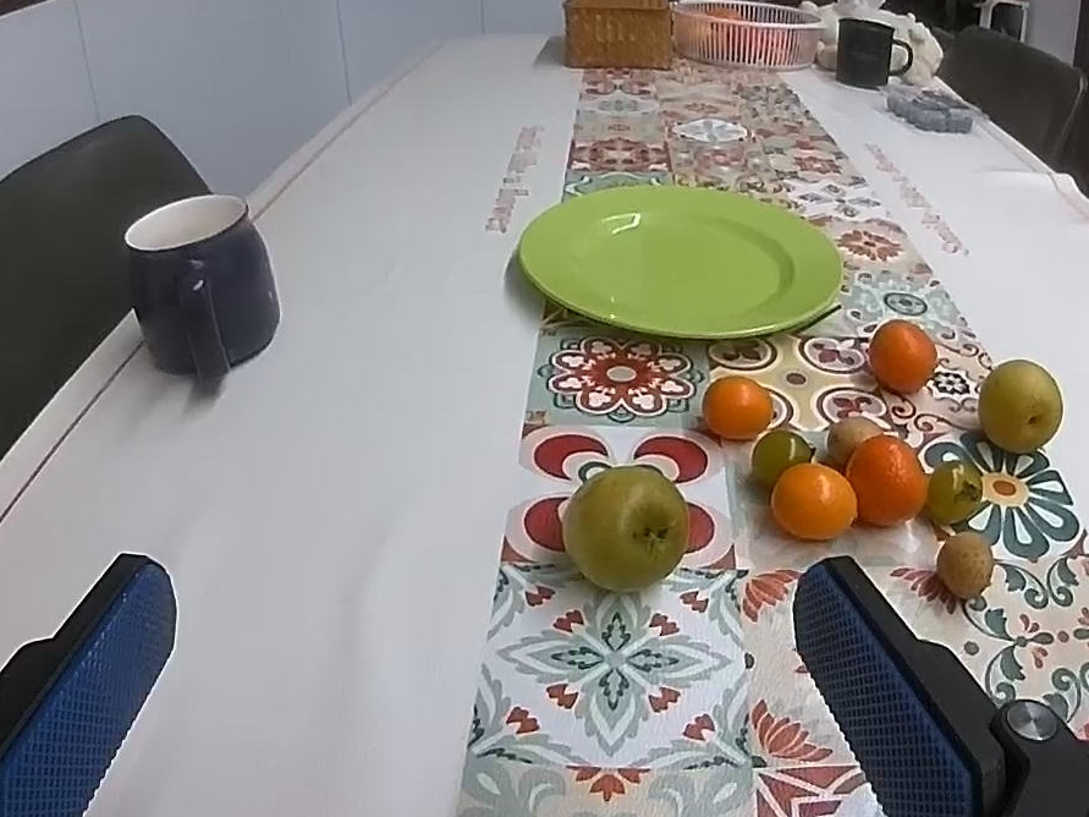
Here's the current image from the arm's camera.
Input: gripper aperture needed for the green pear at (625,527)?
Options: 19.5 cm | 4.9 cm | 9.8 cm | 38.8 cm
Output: 4.9 cm
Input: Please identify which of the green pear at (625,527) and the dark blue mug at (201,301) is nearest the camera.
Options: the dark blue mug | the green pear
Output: the green pear
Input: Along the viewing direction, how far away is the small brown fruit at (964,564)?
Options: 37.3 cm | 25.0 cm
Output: 25.0 cm
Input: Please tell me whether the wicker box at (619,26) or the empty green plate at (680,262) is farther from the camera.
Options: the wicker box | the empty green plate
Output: the wicker box
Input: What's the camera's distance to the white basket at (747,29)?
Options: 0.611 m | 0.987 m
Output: 0.987 m
